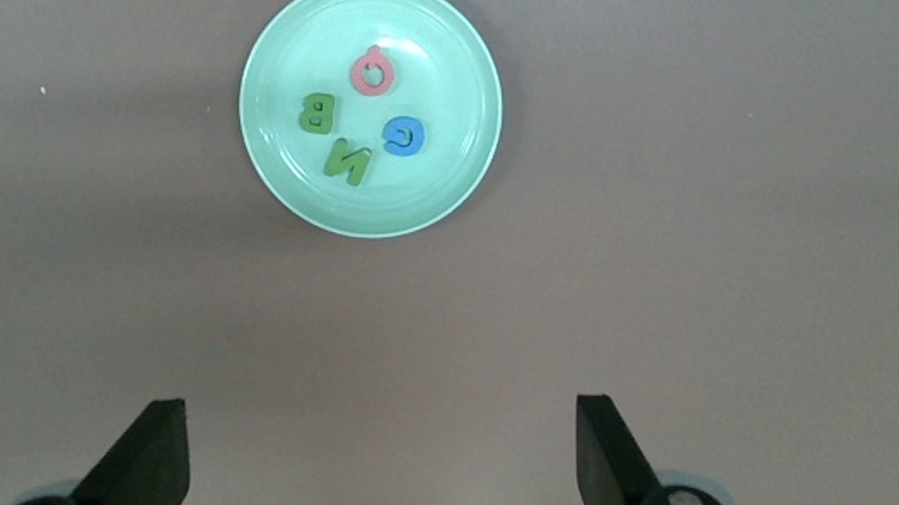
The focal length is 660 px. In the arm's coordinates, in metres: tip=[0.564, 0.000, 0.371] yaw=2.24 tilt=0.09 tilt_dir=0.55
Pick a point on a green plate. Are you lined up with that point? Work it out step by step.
Green plate: at (371, 89)
Going straight down, the gripper lands at: (411, 148)
Offset right in the image ~ -0.030 m
Offset up in the image ~ 0.047 m
Image right, in the arm's axes = (cos(yaw), sin(yaw)) = (cos(2.24), sin(2.24)) = (-0.620, 0.784)
Image up, in the arm's axes = (-sin(yaw), cos(yaw)) = (-0.784, -0.620)
Move = offset right * image right + offset up * image up = -0.030 * (-0.620, 0.784) + 0.047 * (-0.784, -0.620) = (-0.018, -0.053) m
Goal = tip + move = (0.564, 0.000) + (-0.018, -0.053) = (0.546, -0.053) m
Length of the move = sqrt((-0.018)**2 + (-0.053)**2) = 0.056 m
Lined up (within 0.02 m)? 0.056 >= 0.02, so no
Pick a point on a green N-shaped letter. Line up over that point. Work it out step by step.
Green N-shaped letter: at (343, 161)
Going straight down, the gripper lands at: (411, 148)
Offset right in the image ~ -0.054 m
Offset up in the image ~ -0.009 m
Image right, in the arm's axes = (cos(yaw), sin(yaw)) = (cos(2.24), sin(2.24)) = (-0.620, 0.784)
Image up, in the arm's axes = (-sin(yaw), cos(yaw)) = (-0.784, -0.620)
Move = offset right * image right + offset up * image up = -0.054 * (-0.620, 0.784) + (-0.009) * (-0.784, -0.620) = (0.041, -0.037) m
Goal = tip + move = (0.564, 0.000) + (0.041, -0.037) = (0.605, -0.037) m
Length of the move = sqrt(0.041**2 + (-0.037)**2) = 0.055 m
Lined up to begin with (within 0.02 m)? 0.055 >= 0.02, so no
